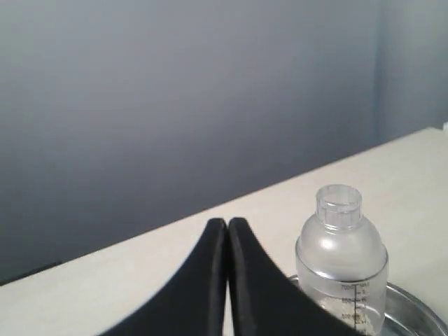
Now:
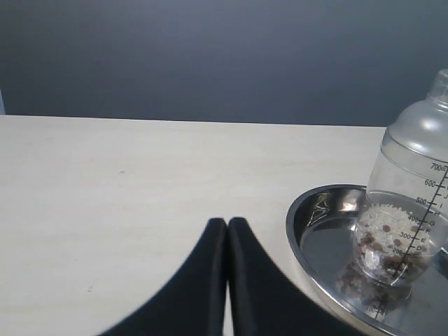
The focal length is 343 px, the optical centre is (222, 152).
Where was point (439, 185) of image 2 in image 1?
[355, 300]
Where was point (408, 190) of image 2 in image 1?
[331, 308]
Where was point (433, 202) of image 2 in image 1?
[356, 314]
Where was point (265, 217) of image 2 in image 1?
out of view
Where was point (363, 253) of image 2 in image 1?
out of view
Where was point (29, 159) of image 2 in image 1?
out of view
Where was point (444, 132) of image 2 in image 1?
[340, 251]
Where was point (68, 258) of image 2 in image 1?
out of view
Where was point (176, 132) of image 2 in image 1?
[109, 260]
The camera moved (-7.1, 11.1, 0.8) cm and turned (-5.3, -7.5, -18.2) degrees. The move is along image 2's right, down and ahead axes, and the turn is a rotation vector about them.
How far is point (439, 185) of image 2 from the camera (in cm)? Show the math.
In image 1: (355, 300)
Lens distortion: small
With the camera's turn undone = (355, 300) rotated by (5.3, 7.5, 18.2) degrees = (352, 312)
Disparity in y = 312 - 185 = 127 px
Pixels from centre = 312 - 152 = 160 px
Depth = (focal length · move down - pixels from centre · move ahead) / disparity = (343 · 11.1 - 160 · 0.8) / 127 = (3807.3 - 128) / 127 = 3679.3 / 127 = 29.0 cm
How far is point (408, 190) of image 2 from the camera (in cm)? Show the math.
In image 1: (331, 308)
Lens distortion: small
With the camera's turn undone = (331, 308) rotated by (5.3, 7.5, 18.2) degrees = (326, 310)
Disparity in y = 310 - 190 = 120 px
Pixels from centre = 310 - 152 = 158 px
Depth = (focal length · move down - pixels from centre · move ahead) / disparity = (343 · 11.1 - 158 · 0.8) / 120 = (3807.3 - 126.4) / 120 = 3680.9 / 120 = 30.7 cm
